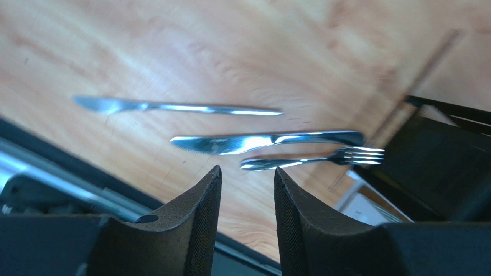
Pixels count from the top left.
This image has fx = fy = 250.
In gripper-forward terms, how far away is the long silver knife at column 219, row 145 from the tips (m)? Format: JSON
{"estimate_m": 0.096}
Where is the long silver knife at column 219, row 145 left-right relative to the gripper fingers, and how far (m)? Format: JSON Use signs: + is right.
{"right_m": -0.034}
